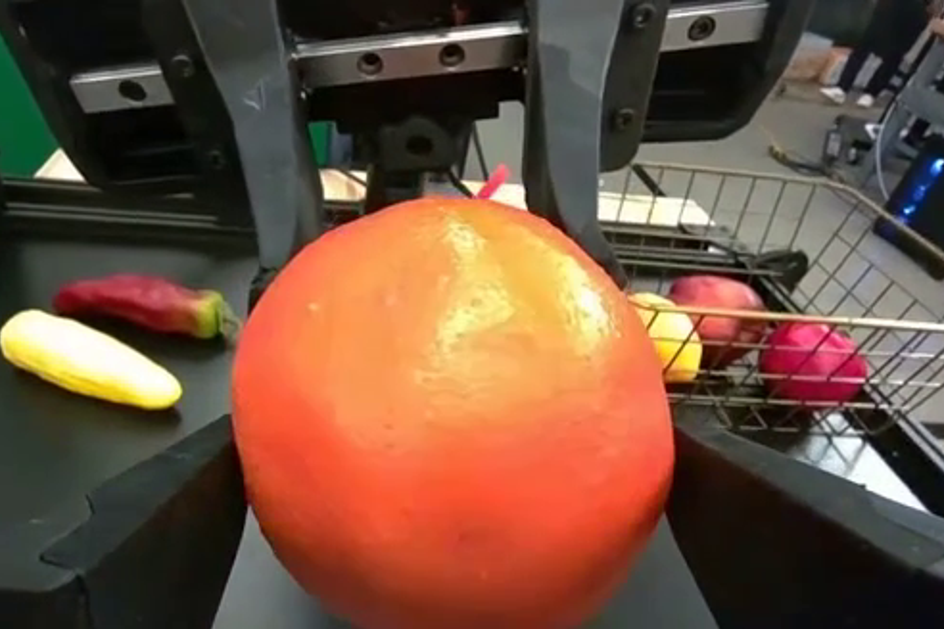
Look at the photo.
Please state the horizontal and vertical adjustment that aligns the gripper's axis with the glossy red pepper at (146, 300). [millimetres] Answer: 196 to the left; 73 down
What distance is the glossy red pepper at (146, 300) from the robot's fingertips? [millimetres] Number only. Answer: 388
